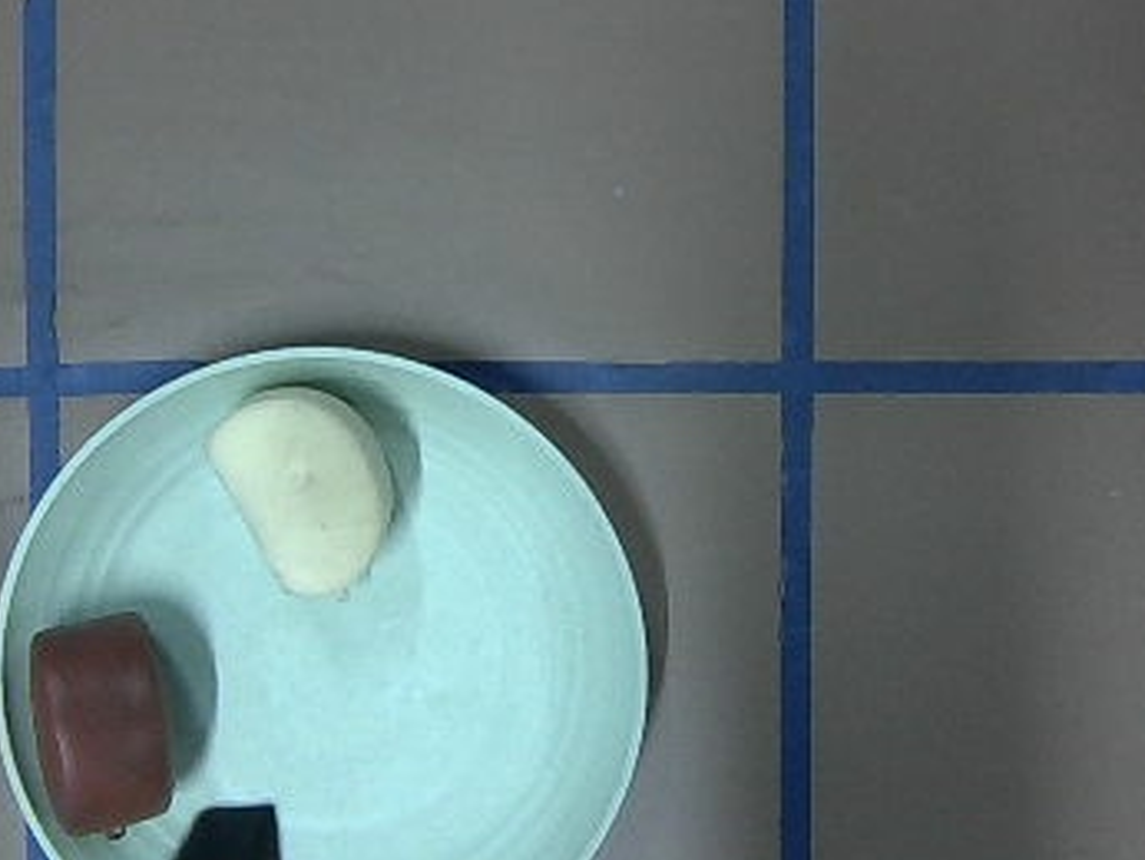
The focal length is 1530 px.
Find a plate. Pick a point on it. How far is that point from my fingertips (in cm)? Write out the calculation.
Where the fingertips would meet: at (739, 839), depth ≈ 16.0 cm
Plate: at (438, 716), depth ≈ 48.7 cm
Ahead = object depth - fingertip depth = 48.7 - 16.0 = 32.7 cm
Right of the fingertips ≈ -7.2 cm
Down from the fingertips ≈ 8.0 cm
Straight-line distance = √(ahead² + right² + down²) = √(32.7² + (-7.2)² + 8.0²) = 34.4 cm
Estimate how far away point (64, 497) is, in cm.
46.9
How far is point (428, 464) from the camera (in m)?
0.486
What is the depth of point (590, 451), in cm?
49.0
